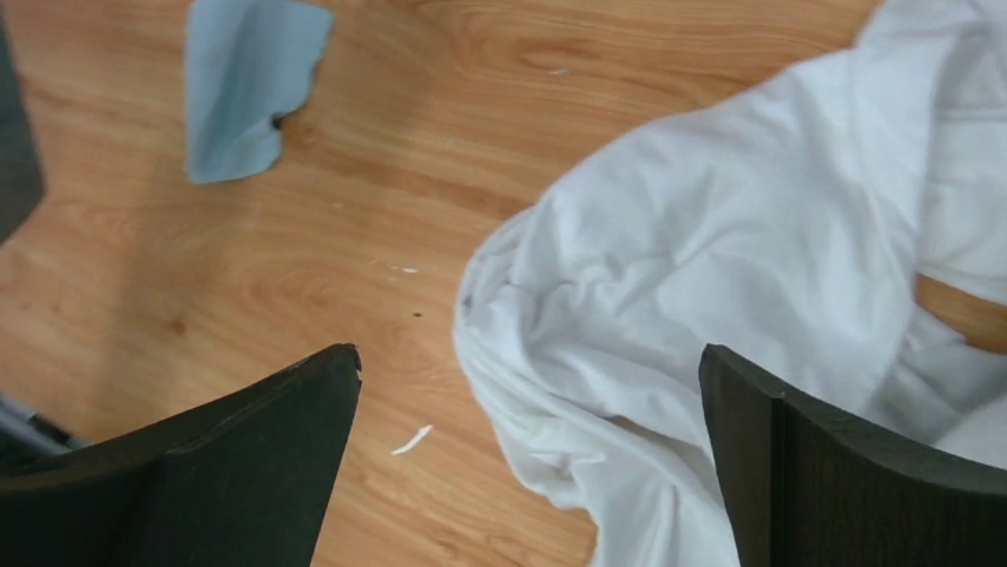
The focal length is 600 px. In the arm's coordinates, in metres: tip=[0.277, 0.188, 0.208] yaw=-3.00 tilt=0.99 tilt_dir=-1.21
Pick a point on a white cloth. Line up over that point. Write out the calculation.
White cloth: at (928, 152)
Where the gripper would land: (643, 344)
Offset right in the image ≈ 0.130 m
Offset up in the image ≈ 0.085 m
Image right, in the arm's axes = (cos(yaw), sin(yaw)) = (cos(-3.00), sin(-3.00)) = (-0.990, -0.141)
Image up, in the arm's axes = (-sin(yaw), cos(yaw)) = (0.141, -0.990)
Move = offset right * image right + offset up * image up = 0.130 * (-0.990, -0.141) + 0.085 * (0.141, -0.990) = (-0.117, -0.102) m
Goal = tip + move = (0.277, 0.188) + (-0.117, -0.102) = (0.160, 0.086) m
Length of the move = sqrt((-0.117)^2 + (-0.102)^2) = 0.155 m
Lined up before the move (within 0.02 m)? 0.155 >= 0.02, so no
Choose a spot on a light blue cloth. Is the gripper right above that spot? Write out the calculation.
Light blue cloth: at (256, 35)
Where the gripper would land: (643, 344)
Offset right in the image ≈ -0.273 m
Offset up in the image ≈ 0.217 m
Image right, in the arm's axes = (cos(yaw), sin(yaw)) = (cos(-3.00), sin(-3.00)) = (-0.990, -0.141)
Image up, in the arm's axes = (-sin(yaw), cos(yaw)) = (0.141, -0.990)
Move = offset right * image right + offset up * image up = -0.273 * (-0.990, -0.141) + 0.217 * (0.141, -0.990) = (0.301, -0.176) m
Goal = tip + move = (0.277, 0.188) + (0.301, -0.176) = (0.578, 0.012) m
Length of the move = sqrt(0.301^2 + (-0.176)^2) = 0.349 m
Lined up (within 0.02 m)? 0.349 >= 0.02, so no
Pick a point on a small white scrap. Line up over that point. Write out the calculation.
Small white scrap: at (428, 428)
Where the gripper would land: (643, 344)
Offset right in the image ≈ -0.138 m
Offset up in the image ≈ -0.053 m
Image right, in the arm's axes = (cos(yaw), sin(yaw)) = (cos(-3.00), sin(-3.00)) = (-0.990, -0.141)
Image up, in the arm's axes = (-sin(yaw), cos(yaw)) = (0.141, -0.990)
Move = offset right * image right + offset up * image up = -0.138 * (-0.990, -0.141) + (-0.053) * (0.141, -0.990) = (0.129, 0.072) m
Goal = tip + move = (0.277, 0.188) + (0.129, 0.072) = (0.406, 0.260) m
Length of the move = sqrt(0.129^2 + 0.072^2) = 0.148 m
Lined up before the move (within 0.02 m)? 0.148 >= 0.02, so no
